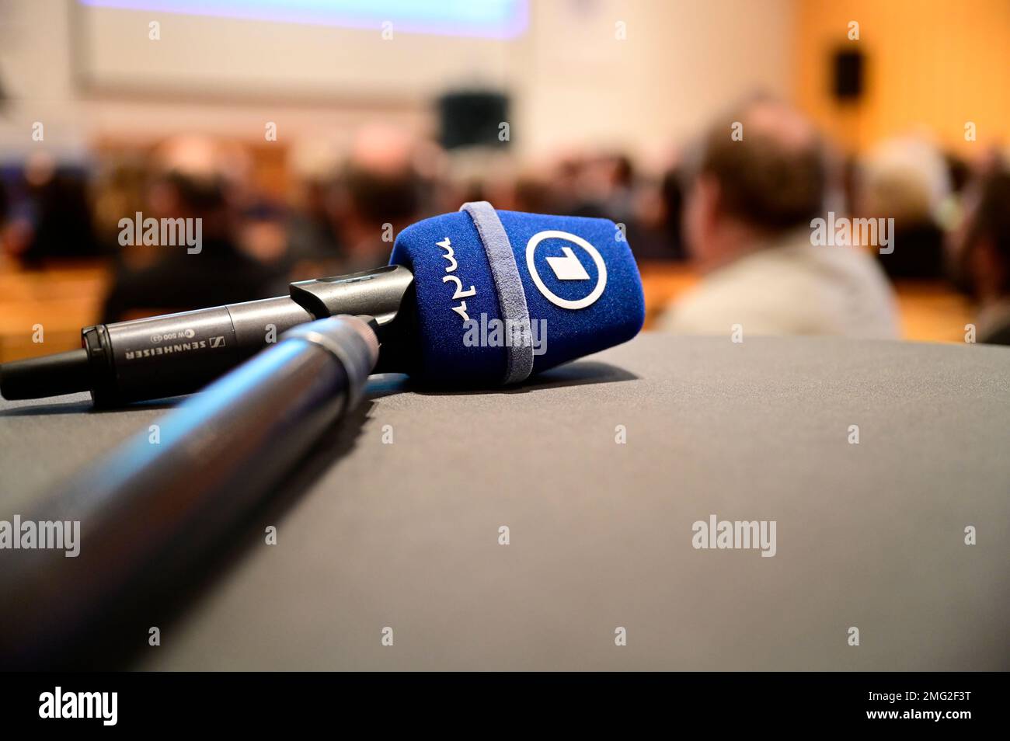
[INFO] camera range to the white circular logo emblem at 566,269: 67.0 cm
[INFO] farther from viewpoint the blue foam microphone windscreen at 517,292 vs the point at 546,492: the blue foam microphone windscreen at 517,292
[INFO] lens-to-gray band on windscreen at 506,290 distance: 64.2 cm
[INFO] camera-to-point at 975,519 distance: 50.2 cm
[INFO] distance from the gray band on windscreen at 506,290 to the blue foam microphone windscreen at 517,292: 0.6 cm
